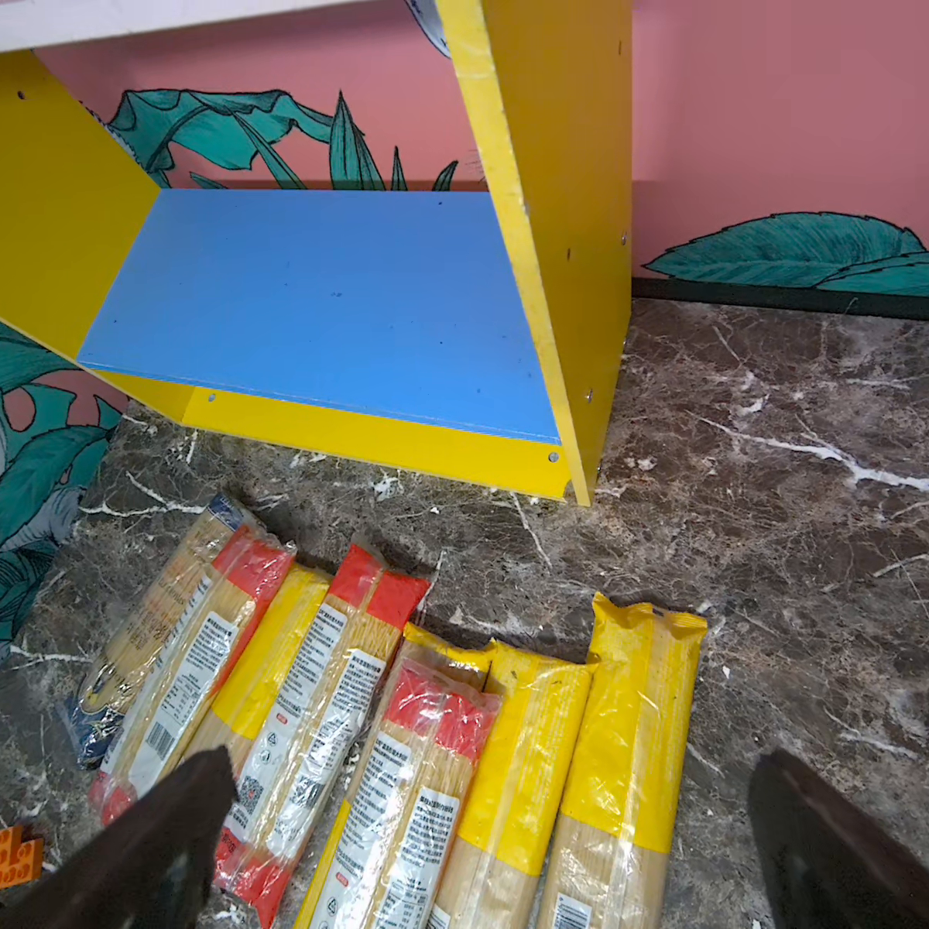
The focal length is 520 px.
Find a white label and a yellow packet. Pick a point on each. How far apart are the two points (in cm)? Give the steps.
White label: at (207, 653), depth ≈ 48.2 cm
Yellow packet: at (615, 827), depth ≈ 37.9 cm
Offset across the image ≈ 36.2 cm
Depth offset = 48.2 - 37.9 = 10.3 cm
Total distance = √(offset across the image² + depth offset²) = √(36.2² + 10.3²) = 37.6 cm
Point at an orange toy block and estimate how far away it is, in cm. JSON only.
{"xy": [11, 856], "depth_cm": 50.1}
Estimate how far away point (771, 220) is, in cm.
47.4
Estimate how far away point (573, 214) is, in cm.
24.7
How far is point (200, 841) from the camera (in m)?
0.09
